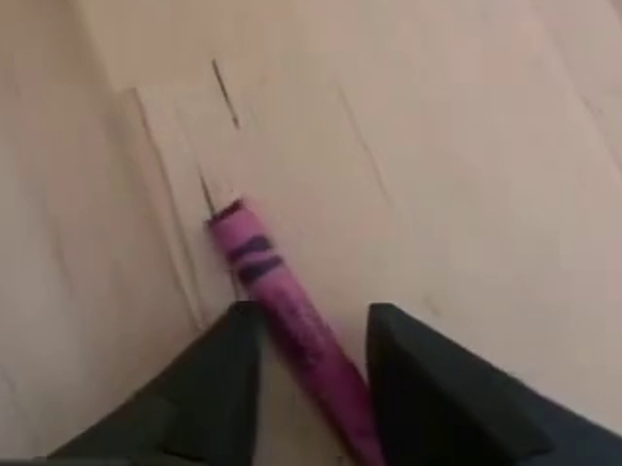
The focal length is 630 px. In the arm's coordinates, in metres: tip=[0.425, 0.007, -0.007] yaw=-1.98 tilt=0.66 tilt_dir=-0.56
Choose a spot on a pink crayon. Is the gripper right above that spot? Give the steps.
Pink crayon: pixel (290, 315)
Where the gripper would land: (322, 326)
Error right in the picture ~ -0.006 m
Error up in the picture ~ 0.002 m
Picture right, in the arm's axes = (cos(yaw), sin(yaw)) = (cos(-1.98), sin(-1.98)) = (-0.398, -0.917)
Picture up, in the arm's axes = (-sin(yaw), cos(yaw)) = (0.917, -0.398)
Move = error right * picture right + error up * picture up = -0.006 * (-0.398, -0.917) + 0.002 * (0.917, -0.398) = (0.004, 0.005) m
Goal = tip + move = (0.425, 0.007) + (0.004, 0.005) = (0.429, 0.012) m
Length of the move = sqrt(0.004**2 + 0.005**2) = 0.006 m
Lined up (within 0.02 m)? 0.006 < 0.02, so yes
